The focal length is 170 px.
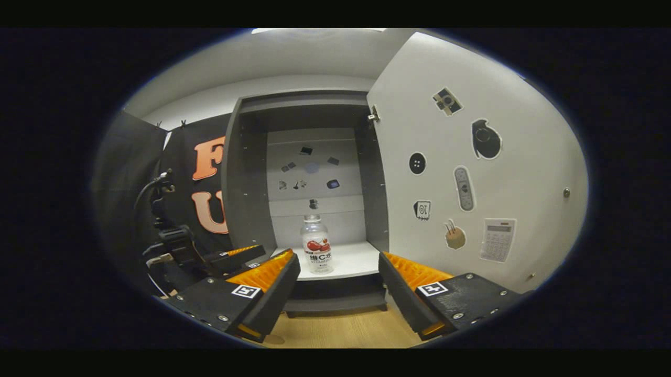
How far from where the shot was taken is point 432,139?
192 mm

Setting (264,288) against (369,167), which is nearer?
(264,288)

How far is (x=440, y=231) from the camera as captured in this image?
194 mm

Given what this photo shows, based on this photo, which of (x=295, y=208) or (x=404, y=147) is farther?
(x=295, y=208)

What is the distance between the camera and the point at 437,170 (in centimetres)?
19.2

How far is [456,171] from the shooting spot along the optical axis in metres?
0.155

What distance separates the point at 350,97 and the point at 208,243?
3.315 ft

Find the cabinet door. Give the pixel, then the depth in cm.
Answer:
(461, 157), 14.4 cm

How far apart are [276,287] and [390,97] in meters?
0.380

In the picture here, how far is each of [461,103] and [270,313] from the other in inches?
10.33

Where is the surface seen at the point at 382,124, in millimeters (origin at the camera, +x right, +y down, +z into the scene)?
(108, -180, 347)

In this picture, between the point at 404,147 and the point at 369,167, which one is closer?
the point at 404,147

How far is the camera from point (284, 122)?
0.552 meters

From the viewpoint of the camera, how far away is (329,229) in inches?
27.46

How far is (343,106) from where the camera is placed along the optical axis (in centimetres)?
45.0

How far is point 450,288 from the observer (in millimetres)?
61

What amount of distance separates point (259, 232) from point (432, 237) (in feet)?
1.684

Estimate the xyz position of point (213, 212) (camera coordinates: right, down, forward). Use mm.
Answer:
(-656, 121, 708)
